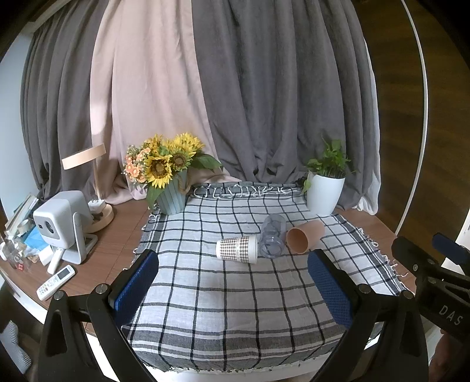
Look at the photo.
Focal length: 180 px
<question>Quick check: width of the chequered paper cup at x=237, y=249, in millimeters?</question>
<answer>56 mm</answer>
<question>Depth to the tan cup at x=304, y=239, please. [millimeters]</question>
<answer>462 mm</answer>
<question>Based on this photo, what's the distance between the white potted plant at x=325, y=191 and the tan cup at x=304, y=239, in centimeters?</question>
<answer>20.8 cm</answer>
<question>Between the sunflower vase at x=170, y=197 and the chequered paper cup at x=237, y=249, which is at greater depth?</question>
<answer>the sunflower vase</answer>
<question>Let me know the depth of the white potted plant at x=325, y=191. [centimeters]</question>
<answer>56.3 cm</answer>
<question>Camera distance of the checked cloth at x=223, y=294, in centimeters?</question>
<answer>34.7 cm</answer>
